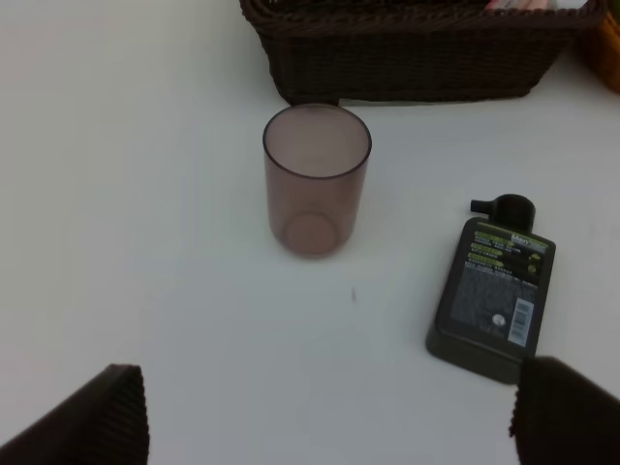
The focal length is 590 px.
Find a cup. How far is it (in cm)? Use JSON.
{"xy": [317, 144], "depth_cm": 41.4}
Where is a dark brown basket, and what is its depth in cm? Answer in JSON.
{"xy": [375, 50], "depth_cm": 47.1}
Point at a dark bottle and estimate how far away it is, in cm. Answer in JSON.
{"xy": [485, 328], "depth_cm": 37.1}
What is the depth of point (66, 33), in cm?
56.8
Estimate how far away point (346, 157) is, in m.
0.409
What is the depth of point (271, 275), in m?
0.428
